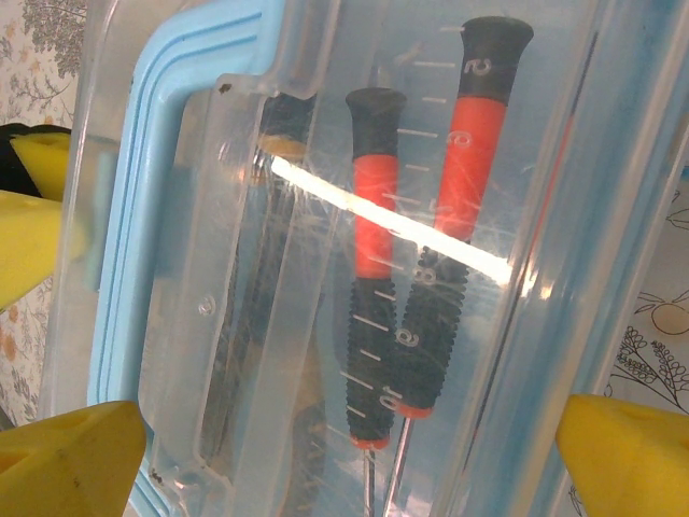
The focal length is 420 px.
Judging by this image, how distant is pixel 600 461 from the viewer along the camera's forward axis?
8.1 centimetres

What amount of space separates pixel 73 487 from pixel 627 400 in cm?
17.3

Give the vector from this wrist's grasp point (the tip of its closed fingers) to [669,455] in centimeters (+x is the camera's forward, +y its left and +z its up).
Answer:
(-2.8, -4.9, 0.5)

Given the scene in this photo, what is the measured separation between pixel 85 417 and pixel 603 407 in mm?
101

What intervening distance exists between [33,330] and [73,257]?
363 millimetres

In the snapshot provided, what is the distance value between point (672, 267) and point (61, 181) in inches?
9.50

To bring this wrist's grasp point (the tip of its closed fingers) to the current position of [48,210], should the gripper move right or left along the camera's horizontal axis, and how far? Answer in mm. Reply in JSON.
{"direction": "left", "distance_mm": 95}

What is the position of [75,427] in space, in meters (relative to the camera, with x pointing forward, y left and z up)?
(0.077, 0.050, -0.031)

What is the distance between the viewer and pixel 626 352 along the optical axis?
0.15m

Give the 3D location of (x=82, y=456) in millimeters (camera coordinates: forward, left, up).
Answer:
(74, 47, -35)

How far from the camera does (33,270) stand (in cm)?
13.2

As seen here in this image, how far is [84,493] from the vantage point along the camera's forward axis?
0.07m

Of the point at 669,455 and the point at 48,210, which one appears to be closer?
the point at 669,455

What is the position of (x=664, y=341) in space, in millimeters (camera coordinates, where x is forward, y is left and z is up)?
(149, -114, -30)

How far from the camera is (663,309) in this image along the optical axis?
149 millimetres

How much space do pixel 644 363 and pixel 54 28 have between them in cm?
51.6

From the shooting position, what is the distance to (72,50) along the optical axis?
370mm

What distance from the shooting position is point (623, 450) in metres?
0.07

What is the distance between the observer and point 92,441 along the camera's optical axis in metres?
0.08

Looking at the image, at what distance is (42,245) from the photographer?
0.433 ft
